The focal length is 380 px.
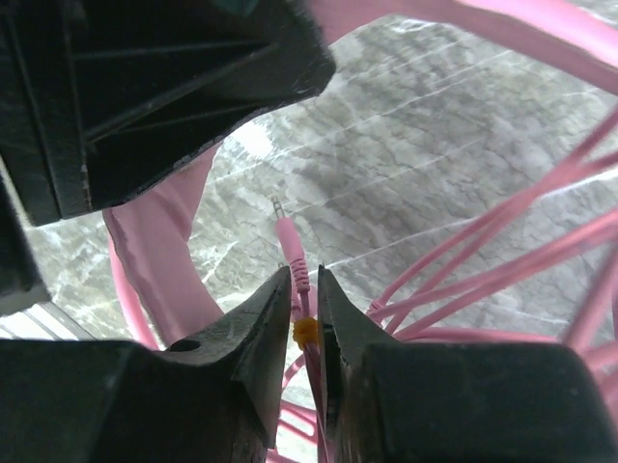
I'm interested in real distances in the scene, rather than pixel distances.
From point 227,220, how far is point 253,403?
0.606ft

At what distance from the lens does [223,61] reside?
0.078 meters

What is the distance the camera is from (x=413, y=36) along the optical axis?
193mm

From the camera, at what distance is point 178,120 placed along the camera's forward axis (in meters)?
0.090

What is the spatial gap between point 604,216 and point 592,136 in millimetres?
46

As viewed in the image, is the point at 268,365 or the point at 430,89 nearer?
the point at 268,365

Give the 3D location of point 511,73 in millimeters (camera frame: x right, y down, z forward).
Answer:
(99, -79, 192)

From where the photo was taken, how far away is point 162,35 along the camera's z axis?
68mm

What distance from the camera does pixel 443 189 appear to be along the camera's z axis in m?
0.217

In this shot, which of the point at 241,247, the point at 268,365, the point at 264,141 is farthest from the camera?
the point at 241,247

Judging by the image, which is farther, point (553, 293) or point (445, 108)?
point (553, 293)

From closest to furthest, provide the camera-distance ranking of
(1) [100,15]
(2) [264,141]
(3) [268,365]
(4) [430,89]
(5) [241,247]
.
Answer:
(1) [100,15]
(3) [268,365]
(4) [430,89]
(2) [264,141]
(5) [241,247]

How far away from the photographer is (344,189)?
0.739 ft

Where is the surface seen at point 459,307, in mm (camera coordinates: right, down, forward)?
(88, 48, 233)

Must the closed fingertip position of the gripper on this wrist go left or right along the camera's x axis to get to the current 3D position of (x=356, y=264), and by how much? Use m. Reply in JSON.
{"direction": "right", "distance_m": 0.031}

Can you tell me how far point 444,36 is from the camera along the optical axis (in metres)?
0.191

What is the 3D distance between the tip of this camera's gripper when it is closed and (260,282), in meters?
0.112

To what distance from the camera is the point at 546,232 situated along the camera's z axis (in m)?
0.216

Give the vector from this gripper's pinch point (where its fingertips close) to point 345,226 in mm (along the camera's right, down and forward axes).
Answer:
(23, -20, 84)

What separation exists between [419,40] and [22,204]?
0.190m

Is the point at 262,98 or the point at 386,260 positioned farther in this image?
the point at 386,260

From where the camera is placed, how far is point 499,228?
219mm

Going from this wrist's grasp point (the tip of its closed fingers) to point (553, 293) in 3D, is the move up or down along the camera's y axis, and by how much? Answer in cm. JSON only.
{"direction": "down", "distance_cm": 2.1}

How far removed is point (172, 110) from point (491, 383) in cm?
8.2

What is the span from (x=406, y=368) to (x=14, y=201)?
6.5cm

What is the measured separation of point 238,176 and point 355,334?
0.554 ft

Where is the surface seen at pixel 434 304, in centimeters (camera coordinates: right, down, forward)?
(7.4, 4.7, 23.8)
